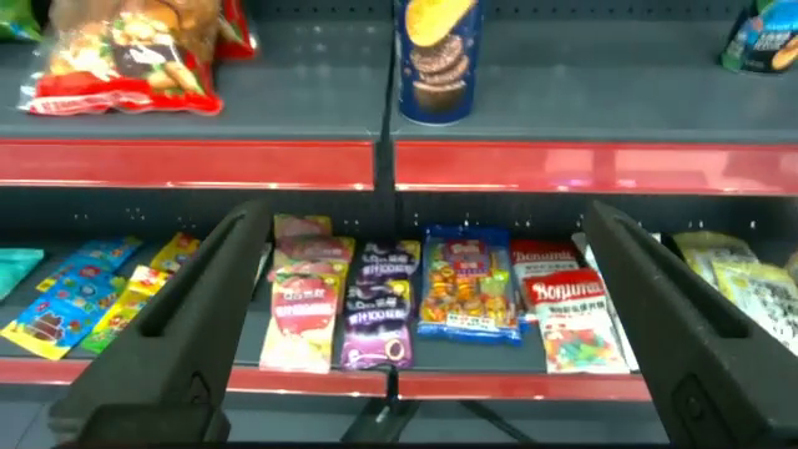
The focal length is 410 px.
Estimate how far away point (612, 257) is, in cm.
11.5
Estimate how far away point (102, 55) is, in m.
0.36
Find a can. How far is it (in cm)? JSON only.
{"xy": [439, 24], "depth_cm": 29.3}
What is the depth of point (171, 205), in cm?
79.1
